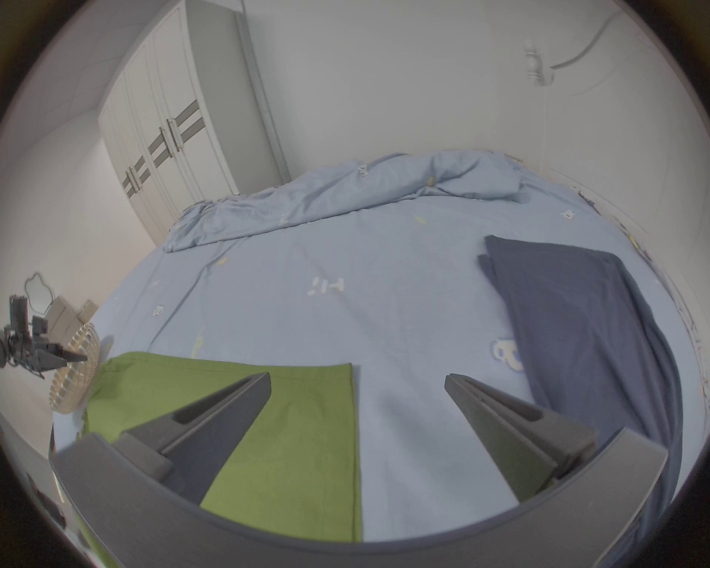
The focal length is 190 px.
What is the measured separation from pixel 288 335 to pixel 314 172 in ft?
2.010

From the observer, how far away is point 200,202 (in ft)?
2.655

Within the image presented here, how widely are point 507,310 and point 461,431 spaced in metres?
0.128

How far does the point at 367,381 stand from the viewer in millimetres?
151

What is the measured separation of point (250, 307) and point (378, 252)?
203 millimetres

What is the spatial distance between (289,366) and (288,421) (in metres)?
0.053

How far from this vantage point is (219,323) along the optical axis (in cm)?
23.6

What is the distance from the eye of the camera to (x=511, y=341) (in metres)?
0.144

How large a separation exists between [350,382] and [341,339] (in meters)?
0.046

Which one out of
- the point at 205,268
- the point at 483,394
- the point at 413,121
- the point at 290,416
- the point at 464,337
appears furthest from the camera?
the point at 413,121

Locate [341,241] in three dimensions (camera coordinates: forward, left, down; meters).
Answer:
(0.333, 0.022, -0.075)

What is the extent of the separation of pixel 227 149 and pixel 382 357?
131.6 cm

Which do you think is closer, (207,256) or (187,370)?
(187,370)

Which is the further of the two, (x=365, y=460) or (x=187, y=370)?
(x=187, y=370)

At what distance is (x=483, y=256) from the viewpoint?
0.225 meters

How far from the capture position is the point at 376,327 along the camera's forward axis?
0.623 feet

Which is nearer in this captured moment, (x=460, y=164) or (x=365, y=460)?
(x=365, y=460)

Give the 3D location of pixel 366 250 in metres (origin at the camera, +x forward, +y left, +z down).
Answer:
(0.296, -0.019, -0.052)

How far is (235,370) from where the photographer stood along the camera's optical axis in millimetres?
177

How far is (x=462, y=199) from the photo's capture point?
0.386m

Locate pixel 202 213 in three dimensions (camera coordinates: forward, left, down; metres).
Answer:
(0.708, 0.698, -0.326)

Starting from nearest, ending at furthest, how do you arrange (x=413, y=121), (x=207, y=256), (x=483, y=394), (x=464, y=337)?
(x=483, y=394) → (x=464, y=337) → (x=207, y=256) → (x=413, y=121)

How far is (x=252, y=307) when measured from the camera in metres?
0.247
